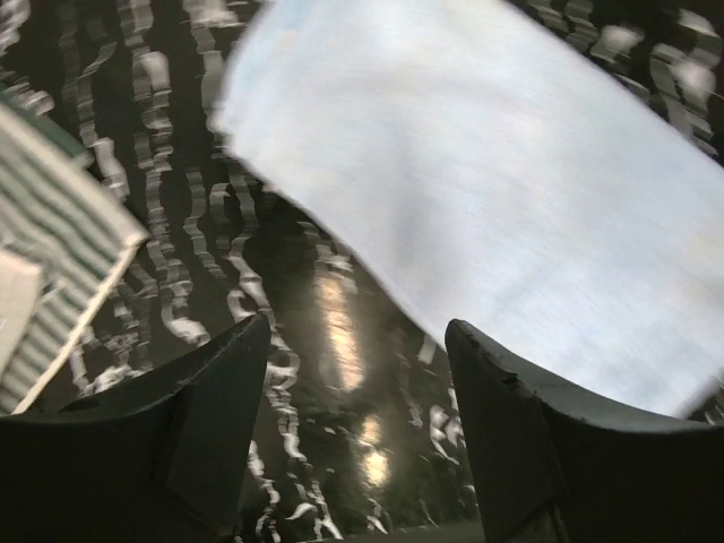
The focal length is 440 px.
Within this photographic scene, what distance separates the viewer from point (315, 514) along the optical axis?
32.1 centimetres

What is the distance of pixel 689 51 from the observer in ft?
0.838

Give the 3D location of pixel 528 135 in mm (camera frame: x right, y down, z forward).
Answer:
(96, -82, 256)

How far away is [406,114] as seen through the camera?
26.7cm

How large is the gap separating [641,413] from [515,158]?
20.7cm

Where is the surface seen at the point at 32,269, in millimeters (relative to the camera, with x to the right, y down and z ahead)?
(-252, -4, 331)

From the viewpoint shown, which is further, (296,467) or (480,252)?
(296,467)

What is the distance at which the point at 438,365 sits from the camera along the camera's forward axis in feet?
0.972

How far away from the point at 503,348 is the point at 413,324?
0.184 metres

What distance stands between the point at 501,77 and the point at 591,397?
0.740 feet

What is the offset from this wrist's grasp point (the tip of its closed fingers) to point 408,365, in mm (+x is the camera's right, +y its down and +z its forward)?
(33, 42, 151)

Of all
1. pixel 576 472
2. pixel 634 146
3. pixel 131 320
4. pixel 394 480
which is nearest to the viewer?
pixel 576 472

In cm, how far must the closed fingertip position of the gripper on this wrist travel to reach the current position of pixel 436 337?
14.6

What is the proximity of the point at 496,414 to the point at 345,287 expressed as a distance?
8.19 inches

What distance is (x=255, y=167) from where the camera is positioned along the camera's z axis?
300 millimetres

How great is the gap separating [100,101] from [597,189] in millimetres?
346

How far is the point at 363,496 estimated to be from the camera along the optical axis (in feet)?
1.029

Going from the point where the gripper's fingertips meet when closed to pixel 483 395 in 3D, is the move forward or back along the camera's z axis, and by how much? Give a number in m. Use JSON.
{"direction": "back", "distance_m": 0.038}

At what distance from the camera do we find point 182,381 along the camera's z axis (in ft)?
0.291

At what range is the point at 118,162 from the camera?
32.3 centimetres

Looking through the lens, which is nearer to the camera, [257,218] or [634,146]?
[634,146]

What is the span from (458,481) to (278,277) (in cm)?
18.8

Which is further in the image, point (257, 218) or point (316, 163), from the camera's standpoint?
point (257, 218)

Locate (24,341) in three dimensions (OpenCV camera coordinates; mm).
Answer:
(-267, 51, 343)

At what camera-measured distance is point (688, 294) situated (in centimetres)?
25.1

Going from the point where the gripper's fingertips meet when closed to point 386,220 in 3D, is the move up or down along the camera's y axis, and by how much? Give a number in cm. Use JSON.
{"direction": "up", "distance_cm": 5.4}

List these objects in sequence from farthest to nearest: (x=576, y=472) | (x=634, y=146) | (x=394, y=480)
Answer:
(x=394, y=480) > (x=634, y=146) > (x=576, y=472)
